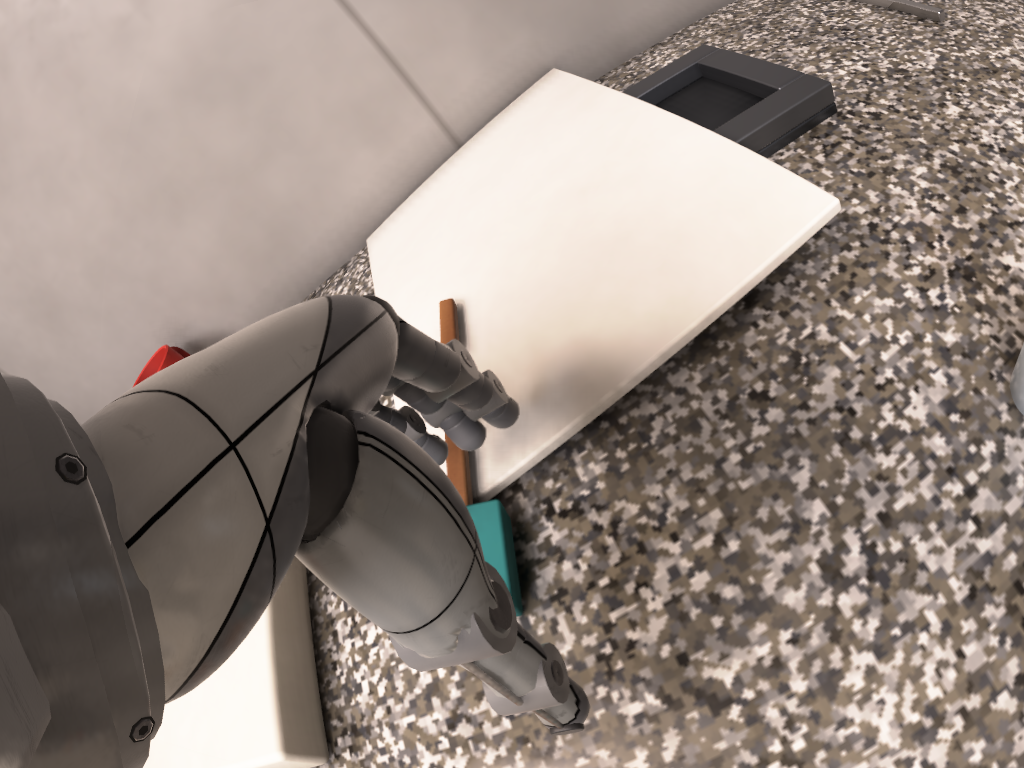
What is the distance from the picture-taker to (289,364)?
0.08 meters

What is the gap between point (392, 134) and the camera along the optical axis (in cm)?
45.7

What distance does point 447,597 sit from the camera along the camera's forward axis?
0.09 meters

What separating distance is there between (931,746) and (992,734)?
2.3 centimetres

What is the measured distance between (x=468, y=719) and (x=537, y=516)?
100 mm

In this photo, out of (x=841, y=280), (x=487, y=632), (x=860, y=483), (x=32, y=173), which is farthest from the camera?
(x=32, y=173)

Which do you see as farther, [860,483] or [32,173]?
[32,173]

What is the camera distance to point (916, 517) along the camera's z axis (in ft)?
0.48

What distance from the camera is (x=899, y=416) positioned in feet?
0.56

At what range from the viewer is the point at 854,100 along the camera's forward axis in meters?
0.27

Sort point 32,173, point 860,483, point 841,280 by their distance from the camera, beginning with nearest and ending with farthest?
point 860,483, point 841,280, point 32,173

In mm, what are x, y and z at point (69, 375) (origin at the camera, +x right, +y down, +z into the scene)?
(-547, -11, 488)

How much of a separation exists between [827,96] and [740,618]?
313 millimetres

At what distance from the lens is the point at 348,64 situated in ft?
1.31

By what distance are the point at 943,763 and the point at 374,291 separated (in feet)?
1.60

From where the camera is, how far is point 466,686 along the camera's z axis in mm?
207

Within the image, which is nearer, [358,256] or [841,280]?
[841,280]

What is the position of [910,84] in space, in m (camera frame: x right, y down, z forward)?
(0.276, -0.207, 0.247)

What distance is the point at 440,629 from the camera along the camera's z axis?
0.10 metres

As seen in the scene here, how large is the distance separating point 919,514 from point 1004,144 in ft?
0.78

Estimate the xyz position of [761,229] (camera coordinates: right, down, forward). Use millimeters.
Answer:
(114, -71, 215)

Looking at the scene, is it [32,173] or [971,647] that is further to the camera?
[32,173]

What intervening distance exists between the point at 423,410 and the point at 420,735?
0.498 ft
